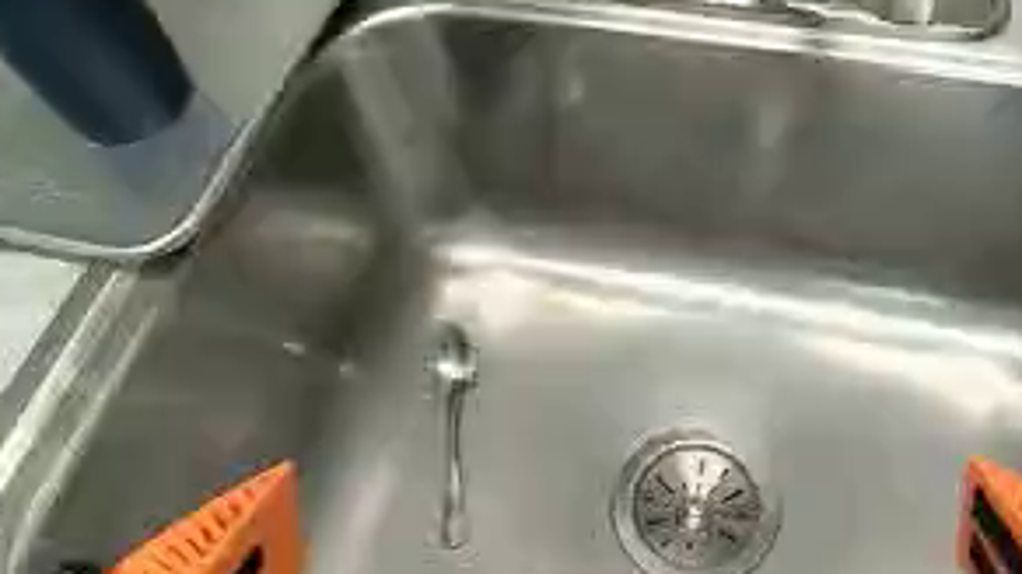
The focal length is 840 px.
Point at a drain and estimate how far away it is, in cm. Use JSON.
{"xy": [698, 519], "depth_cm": 56.1}
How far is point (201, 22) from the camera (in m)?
0.514
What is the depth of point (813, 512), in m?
0.556
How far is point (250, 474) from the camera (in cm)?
48.1
